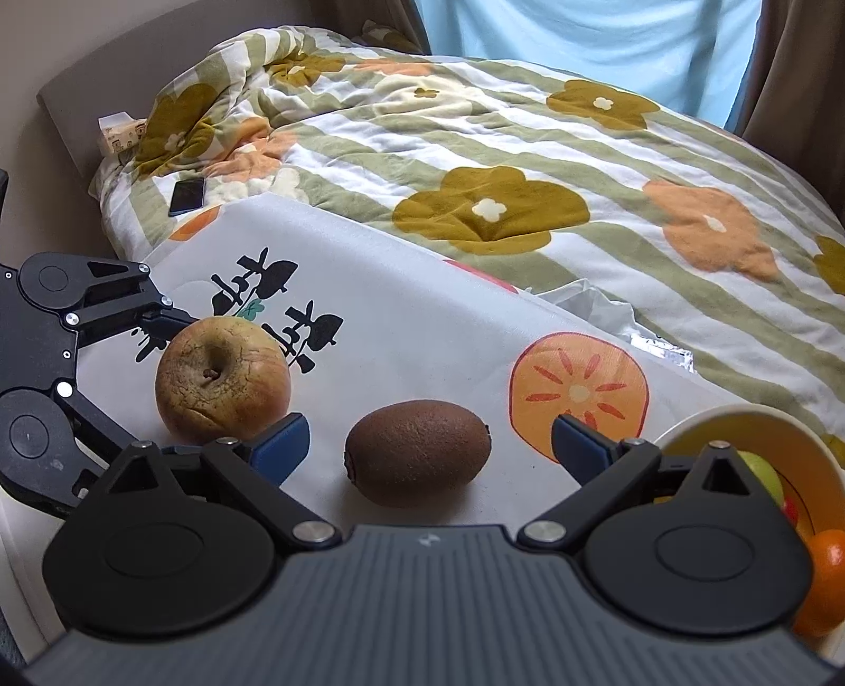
<question>Check whether the width of the kiwi at (416, 451) is under 45 millimeters.</question>
<answer>No.</answer>
<question>What's nearer the camera in this picture, the phone at (186, 195) or the kiwi at (416, 451)?</question>
<answer>kiwi</answer>
<question>From the camera, how far is the bowl at (686, 426) in millimeters? Just the number.</question>
<answer>154</answer>
<question>How far does the flowered quilt at (527, 159) lie from the point of view of this shot in millimeters? Just the number.</question>
<answer>683</answer>
